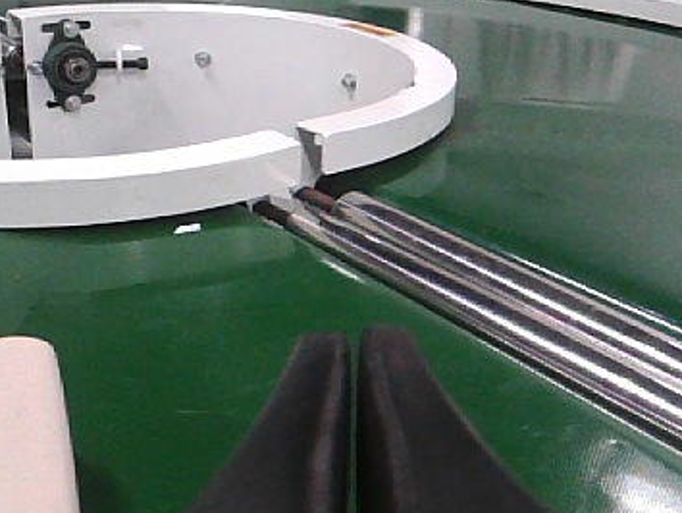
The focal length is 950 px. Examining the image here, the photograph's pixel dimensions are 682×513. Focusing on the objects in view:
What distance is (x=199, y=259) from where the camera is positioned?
57.8cm

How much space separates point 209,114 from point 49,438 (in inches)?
33.33

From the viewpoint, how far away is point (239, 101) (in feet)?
3.694

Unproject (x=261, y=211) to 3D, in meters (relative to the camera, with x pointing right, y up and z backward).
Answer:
(-0.055, 0.031, -0.656)

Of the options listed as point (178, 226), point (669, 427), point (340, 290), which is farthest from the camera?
point (178, 226)

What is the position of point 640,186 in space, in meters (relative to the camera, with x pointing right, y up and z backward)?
(0.228, 0.054, -0.723)

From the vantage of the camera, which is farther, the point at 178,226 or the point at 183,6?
the point at 183,6

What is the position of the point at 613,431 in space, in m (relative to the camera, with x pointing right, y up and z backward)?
(0.122, -0.077, -0.436)

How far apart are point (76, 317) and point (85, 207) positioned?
0.363 feet

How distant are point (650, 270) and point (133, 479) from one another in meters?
0.346

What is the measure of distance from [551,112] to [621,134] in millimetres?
80

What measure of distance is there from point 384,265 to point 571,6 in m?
0.963

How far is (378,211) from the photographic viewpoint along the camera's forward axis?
662 millimetres

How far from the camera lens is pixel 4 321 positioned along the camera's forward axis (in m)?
0.505

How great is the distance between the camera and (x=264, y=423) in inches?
3.96

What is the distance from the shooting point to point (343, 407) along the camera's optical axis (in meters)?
0.104

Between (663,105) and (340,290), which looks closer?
(340,290)

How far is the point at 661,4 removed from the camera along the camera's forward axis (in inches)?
51.40

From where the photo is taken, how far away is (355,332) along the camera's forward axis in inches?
19.95

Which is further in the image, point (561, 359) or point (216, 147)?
point (216, 147)

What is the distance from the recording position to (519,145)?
2.643ft

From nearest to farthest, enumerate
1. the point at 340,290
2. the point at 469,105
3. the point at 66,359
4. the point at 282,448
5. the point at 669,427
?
1. the point at 282,448
2. the point at 669,427
3. the point at 66,359
4. the point at 340,290
5. the point at 469,105

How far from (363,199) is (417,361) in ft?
1.857
